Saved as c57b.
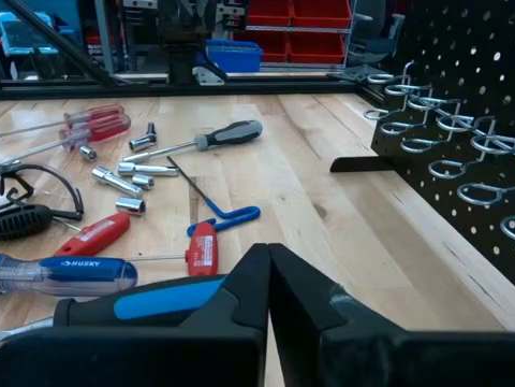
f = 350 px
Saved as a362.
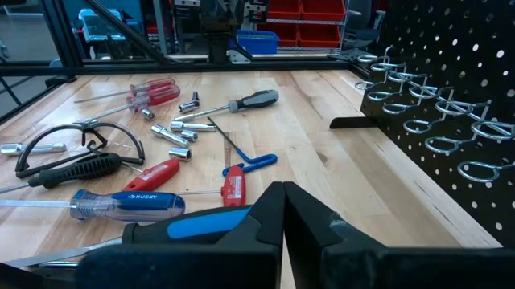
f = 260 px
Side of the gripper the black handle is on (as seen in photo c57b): left
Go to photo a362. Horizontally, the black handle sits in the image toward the left.
